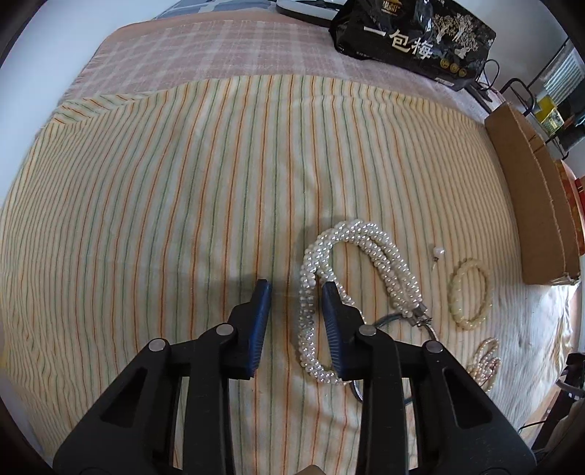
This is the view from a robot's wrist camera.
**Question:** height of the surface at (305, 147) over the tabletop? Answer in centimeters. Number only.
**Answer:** 0.0

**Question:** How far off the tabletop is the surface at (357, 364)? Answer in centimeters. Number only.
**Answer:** 5.0

